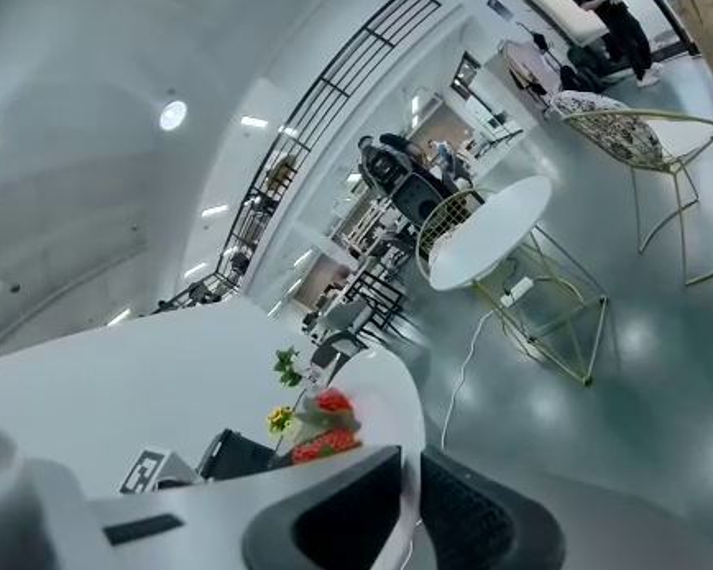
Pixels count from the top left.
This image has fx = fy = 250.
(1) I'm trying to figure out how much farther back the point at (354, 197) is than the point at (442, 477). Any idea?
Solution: approximately 5.40m
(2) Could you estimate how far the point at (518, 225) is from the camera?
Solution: approximately 0.55m
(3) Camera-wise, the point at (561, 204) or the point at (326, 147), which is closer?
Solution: the point at (561, 204)
